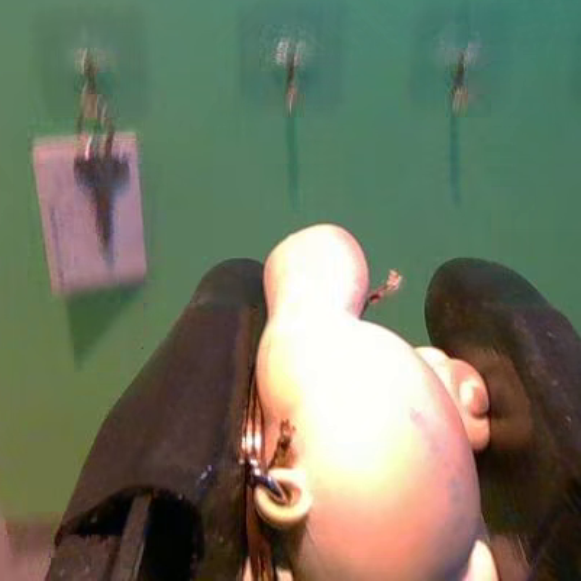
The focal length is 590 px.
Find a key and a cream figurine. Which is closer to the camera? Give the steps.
Key: at (100, 171), depth: about 31.2 cm
Cream figurine: at (374, 420), depth: about 6.1 cm
Comparison: 6.1 < 31.2
Closer: cream figurine
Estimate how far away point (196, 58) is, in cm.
30.9
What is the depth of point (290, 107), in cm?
32.4
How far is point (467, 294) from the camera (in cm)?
8.5
